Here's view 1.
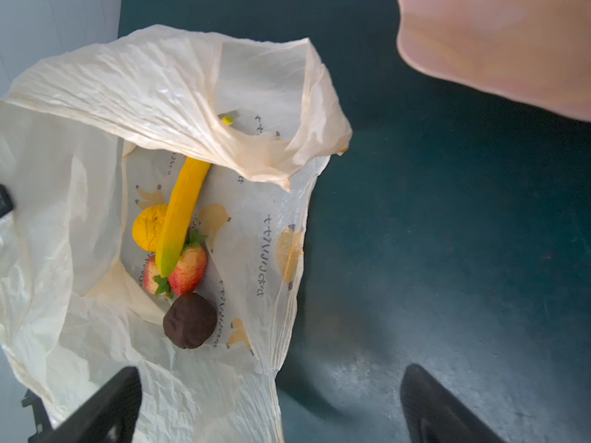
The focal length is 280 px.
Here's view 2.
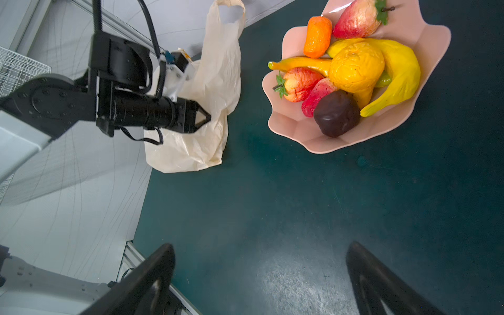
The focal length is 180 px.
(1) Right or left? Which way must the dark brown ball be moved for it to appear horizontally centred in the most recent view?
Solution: left
